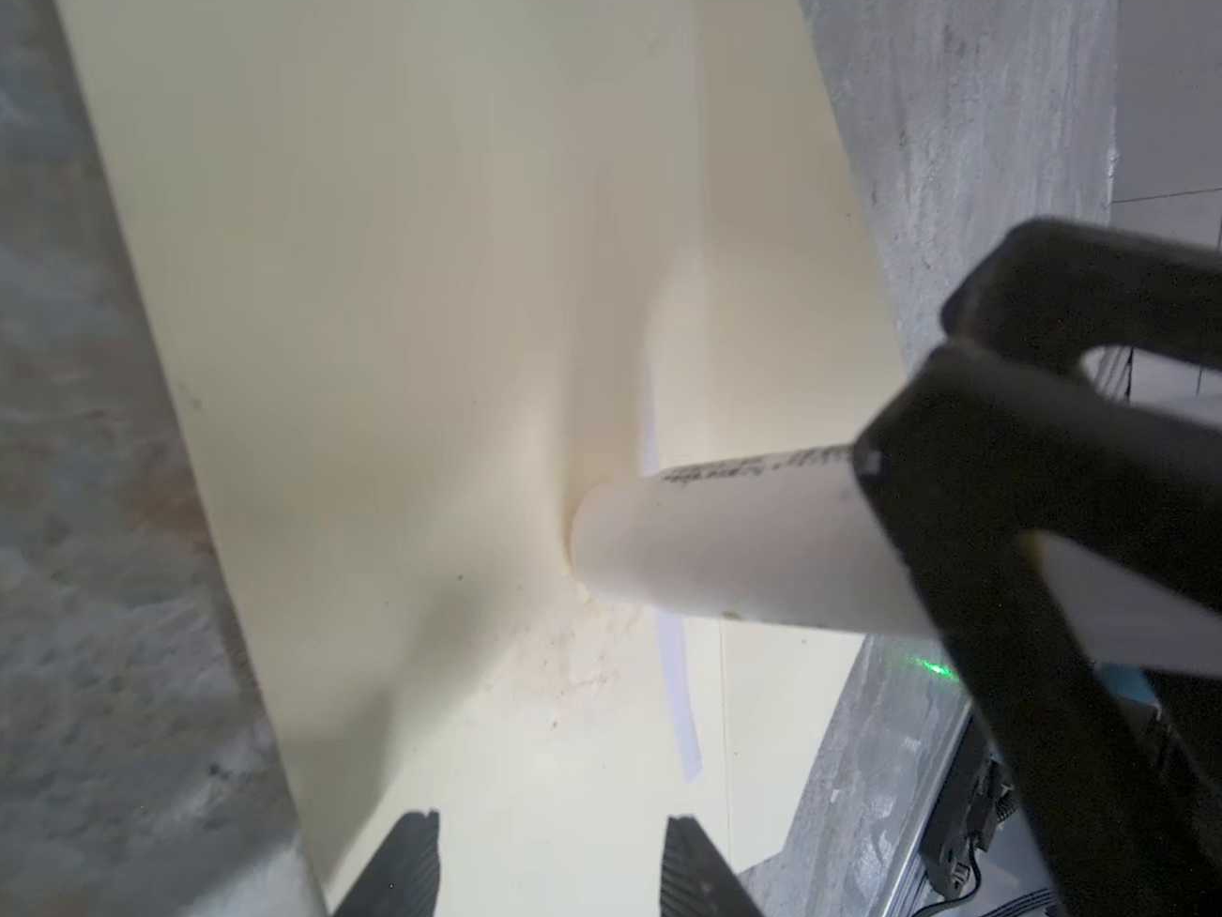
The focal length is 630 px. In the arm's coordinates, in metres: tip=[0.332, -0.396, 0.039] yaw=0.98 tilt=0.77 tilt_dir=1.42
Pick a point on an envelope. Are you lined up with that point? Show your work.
Envelope: pixel (425, 291)
Where the gripper would land if it went straight down: (454, 767)
Gap right in the image ≈ -0.006 m
Gap up in the image ≈ 0.077 m
Image right, in the arm's axes = (cos(yaw), sin(yaw)) = (cos(0.98), sin(0.98)) = (0.557, 0.830)
Image up, in the arm's axes = (-sin(yaw), cos(yaw)) = (-0.830, 0.557)
Move = gap right × image right + gap up × image up = -0.006 × (0.557, 0.830) + 0.077 × (-0.830, 0.557) = (-0.067, 0.038) m
Target = tip + move = (0.332, -0.396) + (-0.067, 0.038) = (0.265, -0.358) m
Length of the move = √((-0.067)² + 0.038²) = 0.077 m
Lined up (within 0.02 m)? 0.077 ≥ 0.02, so no
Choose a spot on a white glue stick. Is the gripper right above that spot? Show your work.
White glue stick: pixel (716, 543)
Where the gripper would land if it went straight down: (454, 767)
Gap right in the image ≈ 0.027 m
Gap up in the image ≈ 0.041 m
Image right, in the arm's axes = (cos(yaw), sin(yaw)) = (cos(0.98), sin(0.98)) = (0.557, 0.830)
Image up, in the arm's axes = (-sin(yaw), cos(yaw)) = (-0.830, 0.557)
Move = gap right × image right + gap up × image up = 0.027 × (0.557, 0.830) + 0.041 × (-0.830, 0.557) = (-0.019, 0.045) m
Target = tip + move = (0.332, -0.396) + (-0.019, 0.045) = (0.313, -0.351) m
Length of the move = √((-0.019)² + 0.045²) = 0.049 m
Lined up (within 0.02 m)? 0.049 ≥ 0.02, so no
